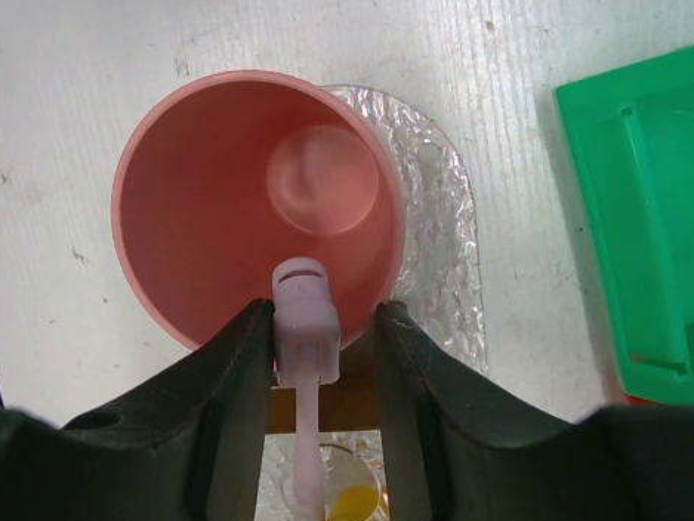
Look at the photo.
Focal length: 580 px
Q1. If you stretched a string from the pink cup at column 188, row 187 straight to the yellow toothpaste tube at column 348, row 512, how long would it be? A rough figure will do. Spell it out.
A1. six inches

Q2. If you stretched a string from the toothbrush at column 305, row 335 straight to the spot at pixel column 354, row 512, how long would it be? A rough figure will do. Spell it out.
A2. five inches

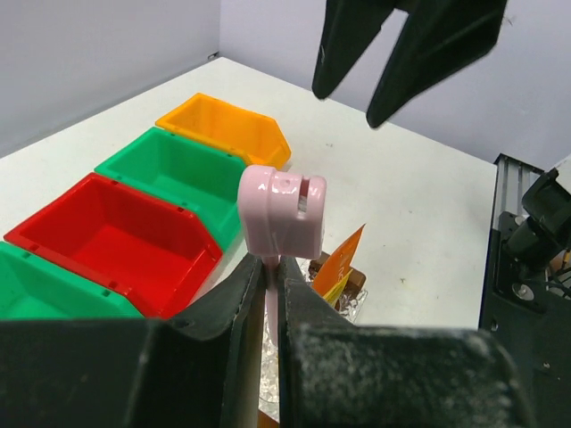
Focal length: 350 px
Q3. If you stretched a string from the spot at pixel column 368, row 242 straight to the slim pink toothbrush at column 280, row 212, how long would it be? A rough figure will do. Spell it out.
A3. eighteen inches

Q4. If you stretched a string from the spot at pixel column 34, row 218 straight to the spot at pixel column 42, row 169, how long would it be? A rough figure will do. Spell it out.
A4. eight inches

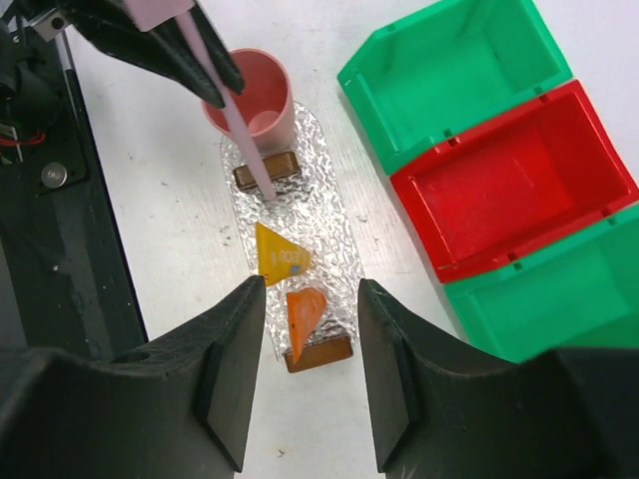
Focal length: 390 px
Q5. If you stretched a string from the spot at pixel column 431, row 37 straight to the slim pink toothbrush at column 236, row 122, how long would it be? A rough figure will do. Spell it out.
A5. eleven inches

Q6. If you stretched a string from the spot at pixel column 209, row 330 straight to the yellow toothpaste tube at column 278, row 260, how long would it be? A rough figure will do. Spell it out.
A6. eight inches

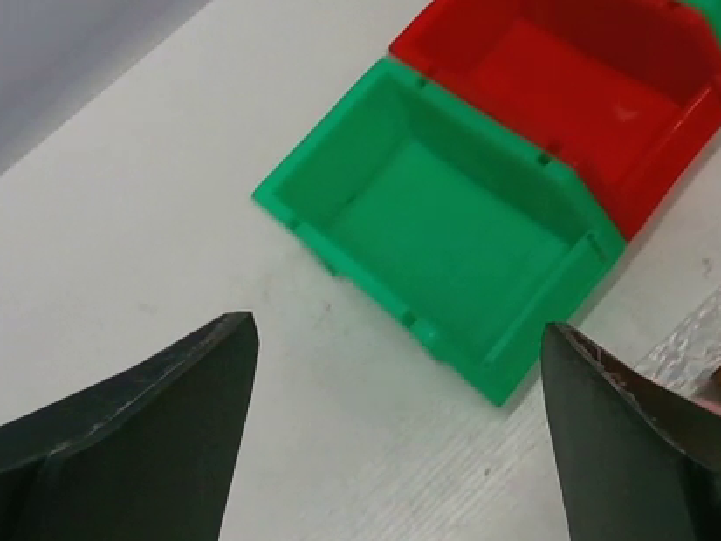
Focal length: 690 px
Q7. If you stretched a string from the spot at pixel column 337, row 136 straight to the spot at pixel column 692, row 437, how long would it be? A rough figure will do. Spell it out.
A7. fourteen inches

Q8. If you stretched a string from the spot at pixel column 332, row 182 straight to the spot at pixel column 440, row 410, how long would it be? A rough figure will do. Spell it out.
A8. six inches

